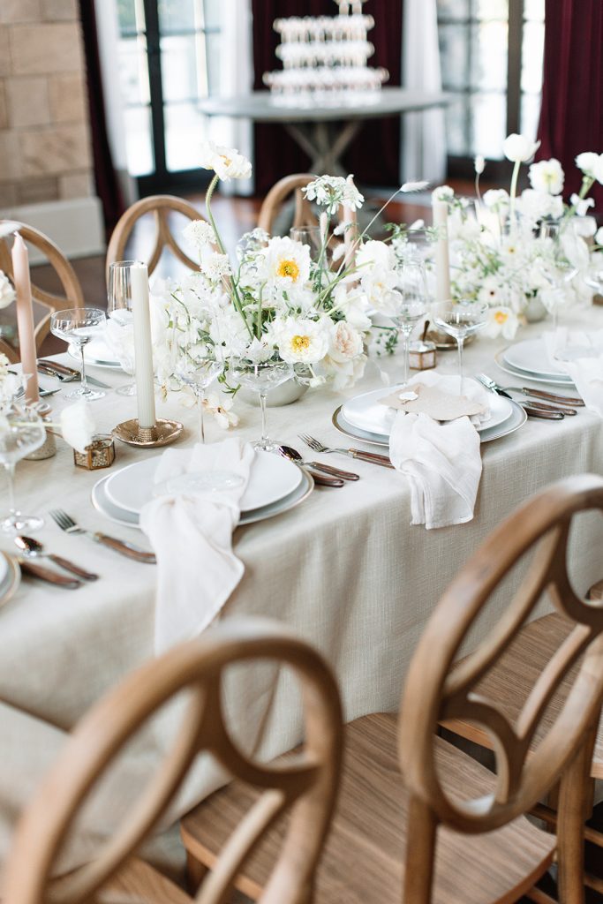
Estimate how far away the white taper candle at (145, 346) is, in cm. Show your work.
Opposite edges: (138, 262), (147, 431)
Actual size ≈ 25.0 cm
Size in the image = √((147 - 138)² + (431 - 262)²) = 169 px
Focal length ≈ 1040 px
Distance = focal length × actual size / size in the image = 1040 × 25.0 / 169 = 153.8 cm
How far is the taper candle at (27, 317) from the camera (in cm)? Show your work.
Opposite edges: (17, 232), (32, 404)
Actual size ≈ 26.9 cm
Size in the image = √((32 - 17)² + (404 - 232)²) = 173 px
Distance = focal length × actual size / size in the image = 1040 × 26.9 / 173 = 161.7 cm
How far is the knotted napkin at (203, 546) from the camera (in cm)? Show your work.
Opposite edges: (201, 445), (183, 642)
Actual size ≈ 23.0 cm
Size in the image = √((201 - 183)² + (642 - 445)²) = 198 px
Distance = focal length × actual size / size in the image = 1040 × 23.0 / 198 = 120.8 cm
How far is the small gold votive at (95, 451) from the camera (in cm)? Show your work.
Opposite edges: (73, 452), (115, 452)
Actual size ≈ 6.1 cm
Size in the image = 115 - 73 = 42 px
Distance = focal length × actual size / size in the image = 1040 × 6.1 / 42 = 151.0 cm
